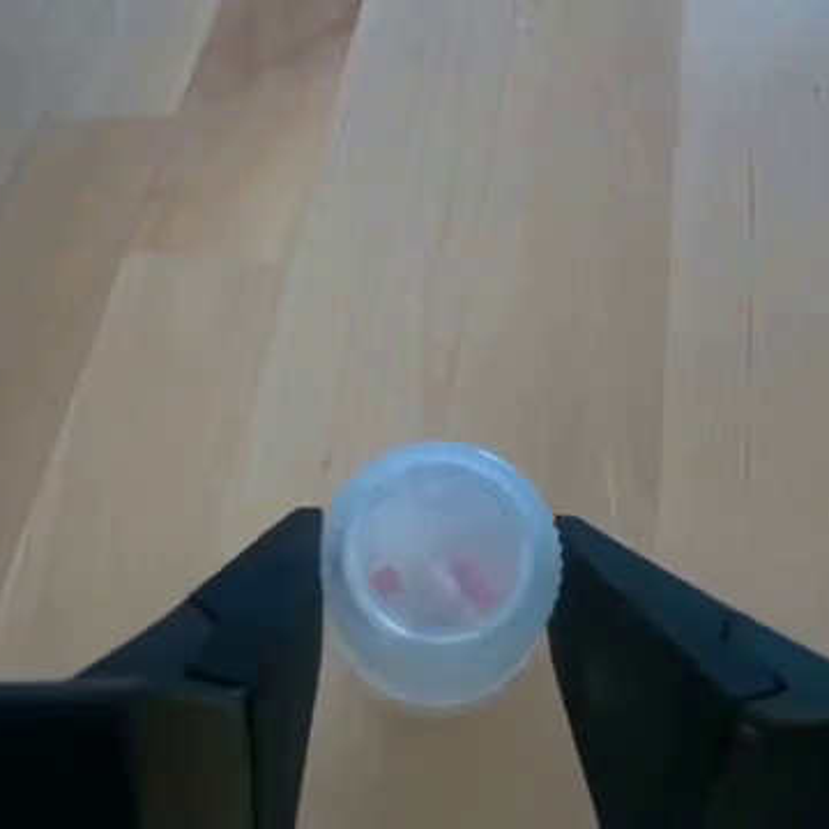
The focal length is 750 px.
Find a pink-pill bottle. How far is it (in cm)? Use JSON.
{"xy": [438, 572], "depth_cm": 9.6}
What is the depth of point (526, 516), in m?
0.098
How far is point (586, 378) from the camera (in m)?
0.167
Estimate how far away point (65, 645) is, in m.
0.162
